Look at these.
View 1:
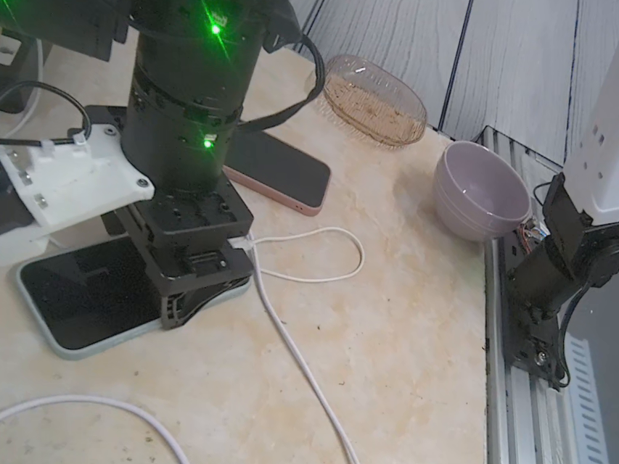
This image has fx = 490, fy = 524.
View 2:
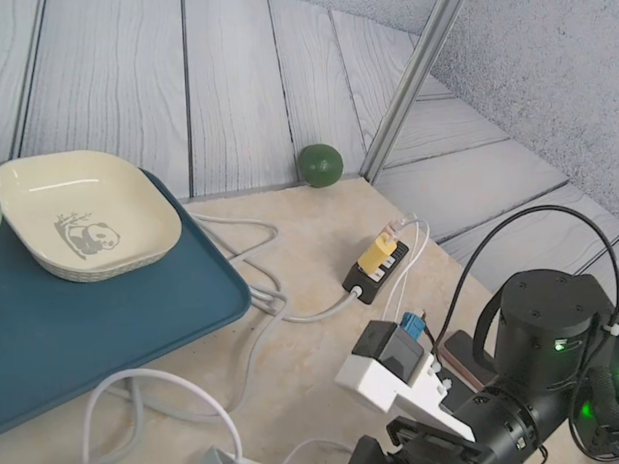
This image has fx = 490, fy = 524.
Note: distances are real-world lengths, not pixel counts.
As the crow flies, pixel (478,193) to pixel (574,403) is 0.650 m.
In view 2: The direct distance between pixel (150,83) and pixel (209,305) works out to 0.247 m.
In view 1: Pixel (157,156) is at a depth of 0.287 m.
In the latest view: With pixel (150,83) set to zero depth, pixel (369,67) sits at 0.279 m.
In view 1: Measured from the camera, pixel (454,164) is 0.564 m away.
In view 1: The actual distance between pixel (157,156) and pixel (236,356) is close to 0.142 m.
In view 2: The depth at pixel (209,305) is 0.501 m.
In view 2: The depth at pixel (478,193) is 0.916 m.
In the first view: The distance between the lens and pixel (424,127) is 0.647 m.
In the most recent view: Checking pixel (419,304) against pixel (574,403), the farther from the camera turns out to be pixel (419,304).
